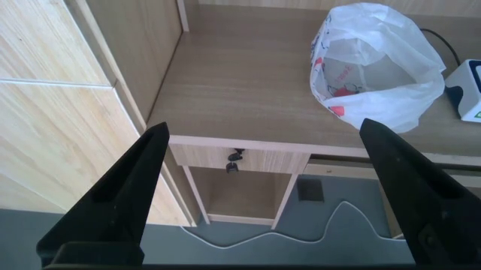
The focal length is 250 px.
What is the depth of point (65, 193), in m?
0.78
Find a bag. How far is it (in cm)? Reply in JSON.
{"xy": [376, 67], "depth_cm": 56.0}
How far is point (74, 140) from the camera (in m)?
0.51
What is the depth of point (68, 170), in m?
0.63
